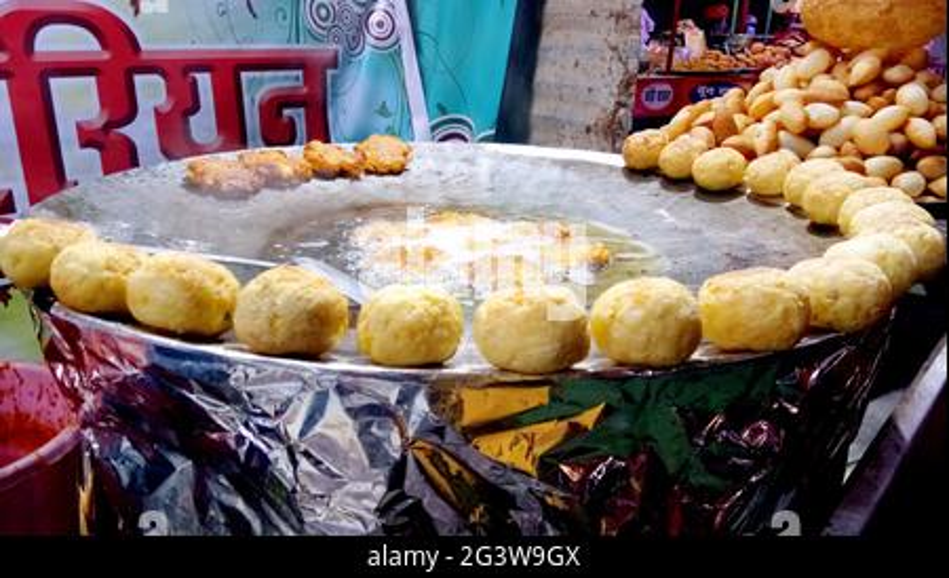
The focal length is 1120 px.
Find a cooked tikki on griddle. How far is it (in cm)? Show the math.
Pixel: (222, 176)
Edge pixels: (188, 171), (262, 182)
Span in the image = √((262 − 188)² + (182 − 171)²) = 75 px
Physical span ≈ 7.6 cm
Distance from the camera = focal length × physical span / span in the image = 1120 × 7.6 / 75 = 113.5 cm
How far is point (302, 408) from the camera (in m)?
0.697
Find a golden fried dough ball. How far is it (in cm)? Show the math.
Pixel: (289, 313)
Edge pixels: (235, 311), (349, 315)
Span in the image = √((349 − 235)² + (315 − 311)²) = 114 px
Physical span ≈ 7.2 cm
Distance from the camera = focal length × physical span / span in the image = 1120 × 7.2 / 114 = 70.7 cm
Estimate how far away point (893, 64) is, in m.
1.155
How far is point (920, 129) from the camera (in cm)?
106.8
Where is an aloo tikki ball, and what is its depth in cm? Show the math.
Pixel: (410, 325)
Edge pixels: (357, 330), (462, 321)
Span in the image = √((462 − 357)² + (330 − 321)²) = 105 px
Physical span ≈ 6.7 cm
Distance from the camera = focal length × physical span / span in the image = 1120 × 6.7 / 105 = 71.5 cm
